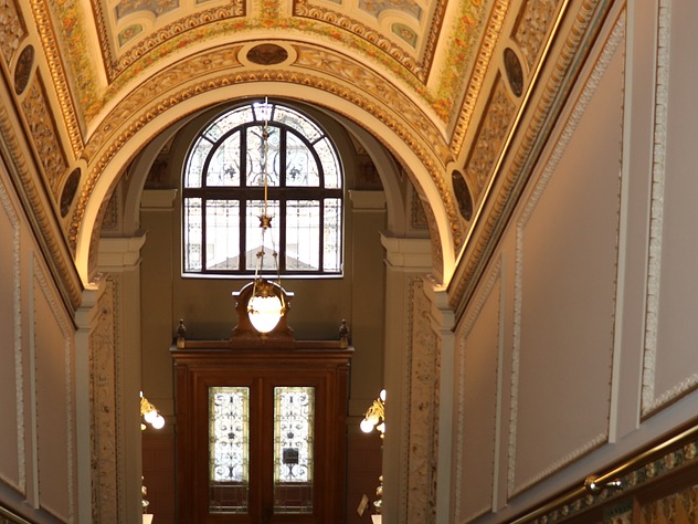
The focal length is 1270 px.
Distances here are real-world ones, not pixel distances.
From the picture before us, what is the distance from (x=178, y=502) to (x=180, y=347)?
2093mm

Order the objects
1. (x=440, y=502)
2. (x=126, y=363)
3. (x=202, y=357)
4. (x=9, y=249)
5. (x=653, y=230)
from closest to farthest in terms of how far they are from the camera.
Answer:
(x=653, y=230)
(x=9, y=249)
(x=440, y=502)
(x=126, y=363)
(x=202, y=357)

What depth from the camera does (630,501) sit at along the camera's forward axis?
448 cm

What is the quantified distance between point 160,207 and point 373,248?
9.23ft

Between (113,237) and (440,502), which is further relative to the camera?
(113,237)

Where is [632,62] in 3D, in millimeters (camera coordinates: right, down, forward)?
(1059, -747, 4846)

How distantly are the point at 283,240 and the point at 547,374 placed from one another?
10.6 meters

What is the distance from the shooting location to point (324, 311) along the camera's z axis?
16.7 metres

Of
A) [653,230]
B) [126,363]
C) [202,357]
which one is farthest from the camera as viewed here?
[202,357]

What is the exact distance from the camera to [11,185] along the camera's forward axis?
6653 mm

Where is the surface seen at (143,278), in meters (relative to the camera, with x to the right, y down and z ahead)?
(-2.68, 0.21, 16.37)

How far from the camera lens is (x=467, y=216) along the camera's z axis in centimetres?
909

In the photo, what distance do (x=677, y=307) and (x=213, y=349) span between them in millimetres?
12273

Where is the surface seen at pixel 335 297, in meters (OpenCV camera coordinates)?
(-0.18, 0.47, 16.68)

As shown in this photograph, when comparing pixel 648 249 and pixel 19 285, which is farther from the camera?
pixel 19 285

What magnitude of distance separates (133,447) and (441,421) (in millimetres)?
4027

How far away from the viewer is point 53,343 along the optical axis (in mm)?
8588

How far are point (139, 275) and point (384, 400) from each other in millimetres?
4276

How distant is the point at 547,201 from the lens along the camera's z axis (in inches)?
254

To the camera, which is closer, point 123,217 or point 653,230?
point 653,230

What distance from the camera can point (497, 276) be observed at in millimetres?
8062

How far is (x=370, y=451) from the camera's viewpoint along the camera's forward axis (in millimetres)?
16577

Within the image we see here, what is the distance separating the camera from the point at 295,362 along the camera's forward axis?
16215mm
